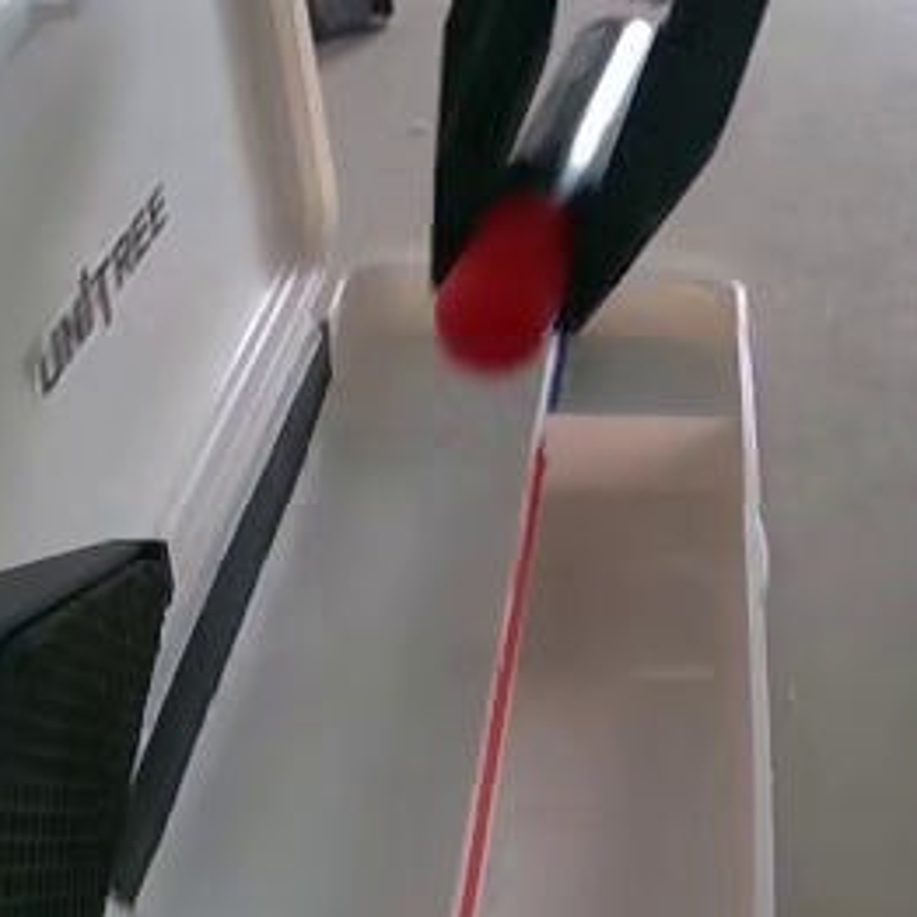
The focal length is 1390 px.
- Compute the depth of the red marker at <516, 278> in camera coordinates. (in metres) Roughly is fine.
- 0.21 metres
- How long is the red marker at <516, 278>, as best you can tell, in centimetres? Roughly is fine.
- 3 centimetres
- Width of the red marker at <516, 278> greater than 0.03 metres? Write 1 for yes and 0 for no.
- 0
